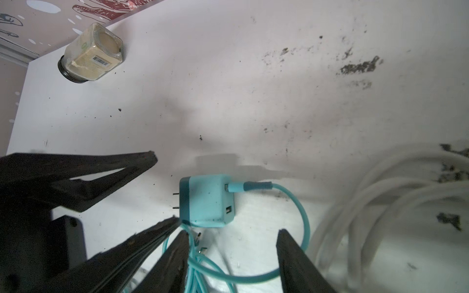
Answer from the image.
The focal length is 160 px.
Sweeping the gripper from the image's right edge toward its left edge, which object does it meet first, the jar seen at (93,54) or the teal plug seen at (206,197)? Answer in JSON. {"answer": "the teal plug"}
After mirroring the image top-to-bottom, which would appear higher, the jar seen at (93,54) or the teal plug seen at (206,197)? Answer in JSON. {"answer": "the teal plug"}
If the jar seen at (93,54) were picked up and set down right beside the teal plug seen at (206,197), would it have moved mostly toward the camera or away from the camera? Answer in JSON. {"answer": "toward the camera"}
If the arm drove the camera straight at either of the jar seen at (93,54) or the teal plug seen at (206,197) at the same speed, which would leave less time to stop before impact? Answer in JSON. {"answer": "the teal plug"}
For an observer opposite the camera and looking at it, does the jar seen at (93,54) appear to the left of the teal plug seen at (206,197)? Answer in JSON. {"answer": "no"}
